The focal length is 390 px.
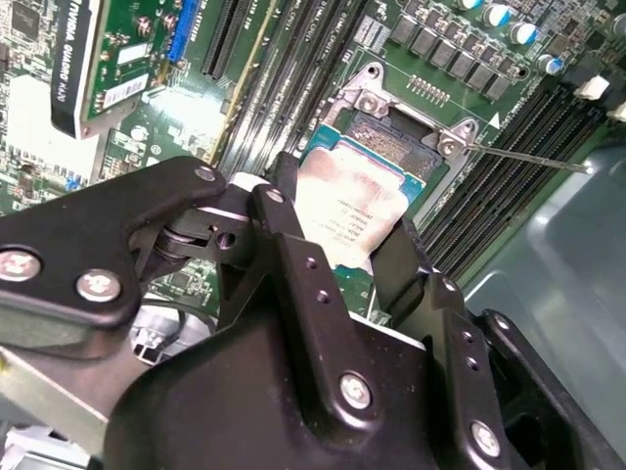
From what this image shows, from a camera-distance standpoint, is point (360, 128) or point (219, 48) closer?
point (219, 48)

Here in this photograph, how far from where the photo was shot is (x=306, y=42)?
6.94 inches

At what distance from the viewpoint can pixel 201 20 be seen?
175 millimetres

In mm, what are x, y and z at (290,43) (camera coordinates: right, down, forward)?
(-10, -86, 177)

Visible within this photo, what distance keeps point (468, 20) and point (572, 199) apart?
10.7 cm

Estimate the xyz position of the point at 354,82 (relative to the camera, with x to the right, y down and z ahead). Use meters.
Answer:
(0.020, -0.071, 0.185)

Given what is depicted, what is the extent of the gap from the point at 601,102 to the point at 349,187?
125 millimetres

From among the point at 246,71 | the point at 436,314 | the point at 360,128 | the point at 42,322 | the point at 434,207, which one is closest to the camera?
the point at 42,322

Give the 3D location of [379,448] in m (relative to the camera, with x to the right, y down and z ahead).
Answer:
(0.011, 0.036, 0.064)

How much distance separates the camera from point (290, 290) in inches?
3.09

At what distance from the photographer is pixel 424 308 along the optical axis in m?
0.113

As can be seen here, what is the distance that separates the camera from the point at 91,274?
64 mm

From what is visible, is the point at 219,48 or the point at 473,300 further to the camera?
the point at 473,300

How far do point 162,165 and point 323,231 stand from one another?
0.070 metres

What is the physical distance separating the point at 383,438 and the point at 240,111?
166 mm

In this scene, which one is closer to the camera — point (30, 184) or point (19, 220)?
point (19, 220)

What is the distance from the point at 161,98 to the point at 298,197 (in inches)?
3.99

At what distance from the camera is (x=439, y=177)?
208 mm

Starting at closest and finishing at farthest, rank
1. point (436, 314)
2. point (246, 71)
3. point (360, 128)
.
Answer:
point (436, 314)
point (246, 71)
point (360, 128)

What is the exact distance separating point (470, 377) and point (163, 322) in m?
0.263

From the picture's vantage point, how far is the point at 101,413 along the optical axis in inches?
2.23

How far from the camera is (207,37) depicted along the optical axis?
7.03 inches

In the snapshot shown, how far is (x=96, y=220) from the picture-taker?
7.4 cm
